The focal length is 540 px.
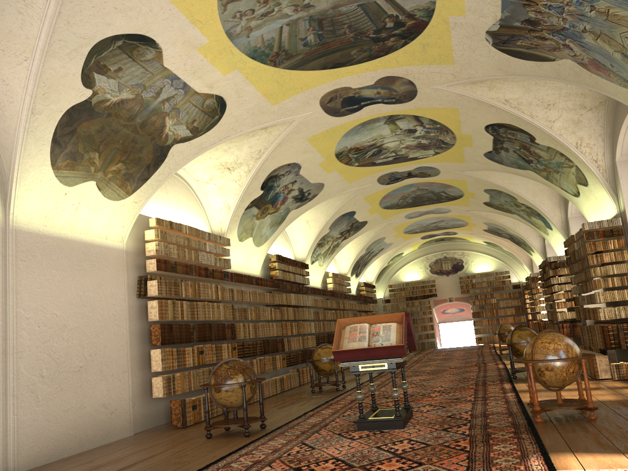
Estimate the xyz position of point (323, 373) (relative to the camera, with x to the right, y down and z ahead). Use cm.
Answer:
(29, 390, 1672)

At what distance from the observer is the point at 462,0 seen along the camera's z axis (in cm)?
934

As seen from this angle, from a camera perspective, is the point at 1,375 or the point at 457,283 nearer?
the point at 1,375

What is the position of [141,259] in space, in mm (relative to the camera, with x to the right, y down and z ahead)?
(-4117, 318, 12967)

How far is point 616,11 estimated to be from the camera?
7.93 m

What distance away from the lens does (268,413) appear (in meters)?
13.0

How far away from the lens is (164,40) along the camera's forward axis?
372 inches

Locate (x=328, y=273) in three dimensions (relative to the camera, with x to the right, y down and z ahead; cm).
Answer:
(78, 145, 2933)

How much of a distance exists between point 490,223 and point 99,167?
23529mm

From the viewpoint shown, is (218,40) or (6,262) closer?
(6,262)

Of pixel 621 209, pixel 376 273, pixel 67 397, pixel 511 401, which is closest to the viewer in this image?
pixel 67 397

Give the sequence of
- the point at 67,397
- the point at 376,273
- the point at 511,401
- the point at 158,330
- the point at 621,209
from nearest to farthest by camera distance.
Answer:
the point at 67,397, the point at 511,401, the point at 158,330, the point at 621,209, the point at 376,273

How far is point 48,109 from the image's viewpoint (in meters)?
9.08

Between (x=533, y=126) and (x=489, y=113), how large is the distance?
1134mm

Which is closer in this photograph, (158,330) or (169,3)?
(169,3)

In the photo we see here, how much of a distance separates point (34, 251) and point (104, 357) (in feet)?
8.75

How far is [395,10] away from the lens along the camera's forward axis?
32.5 feet

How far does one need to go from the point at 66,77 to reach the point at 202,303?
22.6ft

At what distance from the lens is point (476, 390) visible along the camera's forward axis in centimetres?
1311

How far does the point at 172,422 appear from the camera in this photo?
11.9 metres

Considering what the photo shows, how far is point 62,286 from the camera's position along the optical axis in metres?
10.3

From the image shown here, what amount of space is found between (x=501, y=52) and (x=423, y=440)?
24.6 feet

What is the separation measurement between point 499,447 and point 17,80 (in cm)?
895
